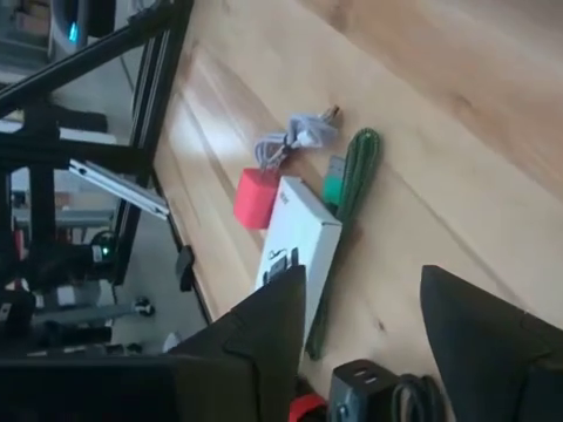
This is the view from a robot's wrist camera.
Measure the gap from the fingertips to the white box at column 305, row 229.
13.1 cm

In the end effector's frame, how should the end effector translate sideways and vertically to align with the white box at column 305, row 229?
left by 2.5 cm, then down by 3.7 cm

